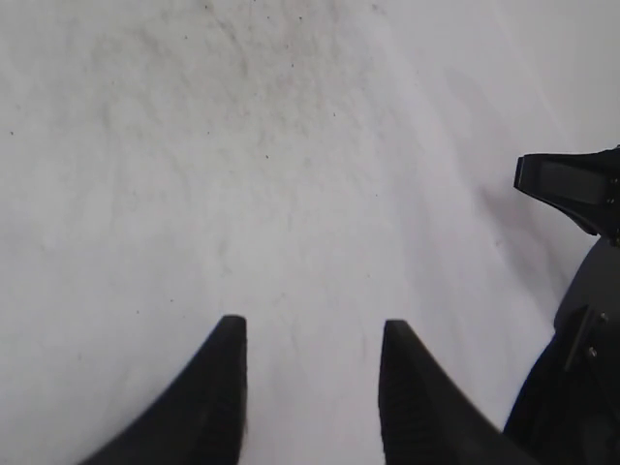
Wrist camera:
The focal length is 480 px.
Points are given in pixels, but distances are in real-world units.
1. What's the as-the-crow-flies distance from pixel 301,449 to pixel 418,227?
Around 5.8 inches.
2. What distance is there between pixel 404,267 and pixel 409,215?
roughly 1.4 inches
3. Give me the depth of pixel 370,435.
About 7.9 inches from the camera.
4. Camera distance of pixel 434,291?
Its depth is about 10.6 inches.
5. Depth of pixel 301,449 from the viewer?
Looks like 7.1 inches.
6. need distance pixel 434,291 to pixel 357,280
I'd say 2.4 inches.
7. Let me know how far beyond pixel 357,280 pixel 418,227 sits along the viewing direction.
The gap is 2.1 inches.
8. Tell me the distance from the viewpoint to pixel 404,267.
10.3 inches.
